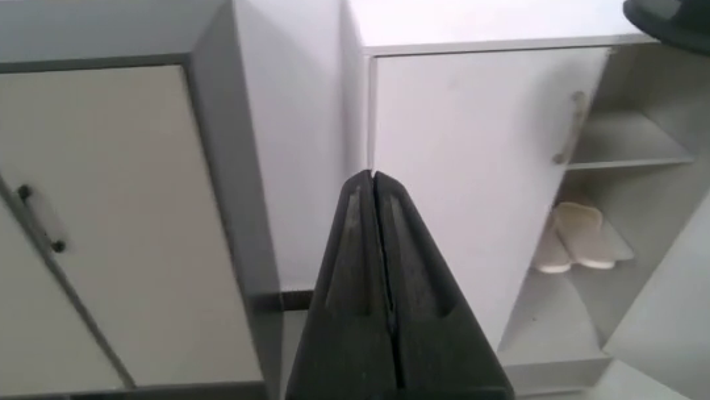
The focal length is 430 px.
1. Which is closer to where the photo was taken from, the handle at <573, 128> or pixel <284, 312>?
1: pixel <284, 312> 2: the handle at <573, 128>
2
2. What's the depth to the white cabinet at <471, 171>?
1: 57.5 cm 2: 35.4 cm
1
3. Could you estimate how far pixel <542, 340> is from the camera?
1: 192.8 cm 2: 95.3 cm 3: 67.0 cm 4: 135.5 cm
2
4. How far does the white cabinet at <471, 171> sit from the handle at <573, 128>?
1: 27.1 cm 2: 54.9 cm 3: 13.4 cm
3
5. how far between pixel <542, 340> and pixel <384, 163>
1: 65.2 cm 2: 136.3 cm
1
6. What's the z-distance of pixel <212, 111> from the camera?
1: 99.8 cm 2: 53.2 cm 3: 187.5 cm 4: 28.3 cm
2
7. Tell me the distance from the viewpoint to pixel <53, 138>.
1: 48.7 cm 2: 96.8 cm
1
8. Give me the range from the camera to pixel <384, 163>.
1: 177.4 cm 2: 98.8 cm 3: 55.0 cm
3
